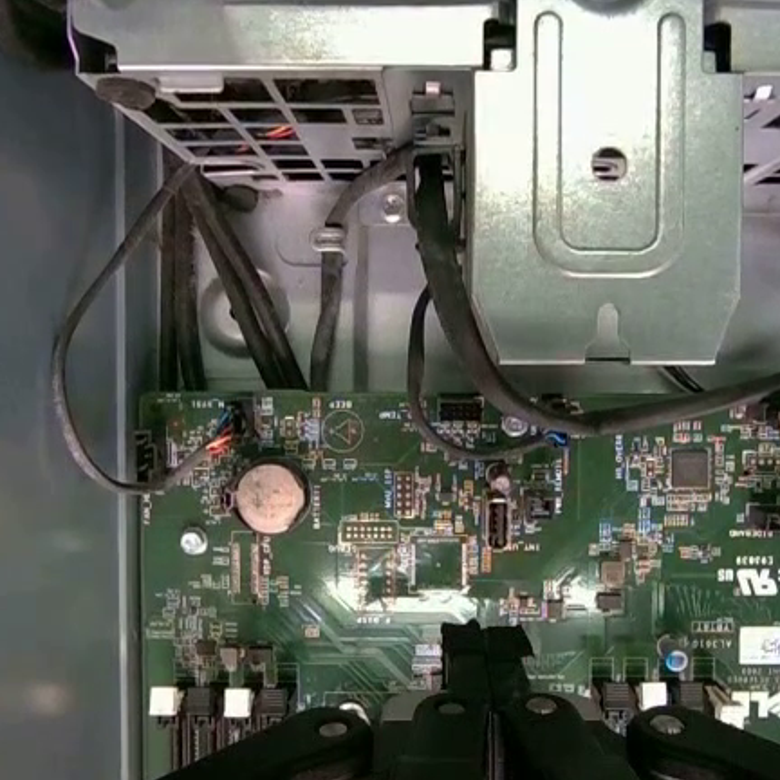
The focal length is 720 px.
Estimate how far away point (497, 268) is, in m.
0.127
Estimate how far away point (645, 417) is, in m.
0.201
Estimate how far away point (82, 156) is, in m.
0.180
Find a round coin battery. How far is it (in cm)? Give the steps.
Location: (271, 493)
Edges: (245, 523), (299, 469)
Apparent size = sqrt((299 - 245)^2 + (523 - 469)^2) = 76 px
True size ≈ 2.2 cm
Depth = focal length * true size / apparent size = 720 * 2.2 / 76 = 20.8 cm
